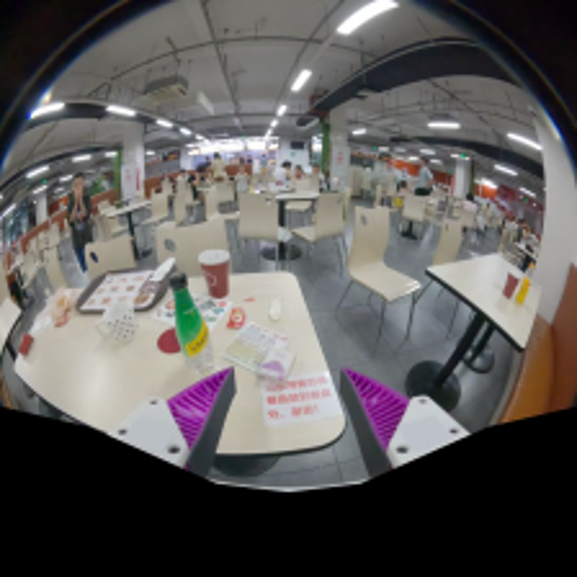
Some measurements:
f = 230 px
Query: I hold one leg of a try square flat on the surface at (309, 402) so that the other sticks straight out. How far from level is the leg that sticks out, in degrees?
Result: 89°
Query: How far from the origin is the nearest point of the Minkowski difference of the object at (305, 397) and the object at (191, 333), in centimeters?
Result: 10.2 cm
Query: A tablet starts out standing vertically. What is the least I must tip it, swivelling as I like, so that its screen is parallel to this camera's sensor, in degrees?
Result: 32°
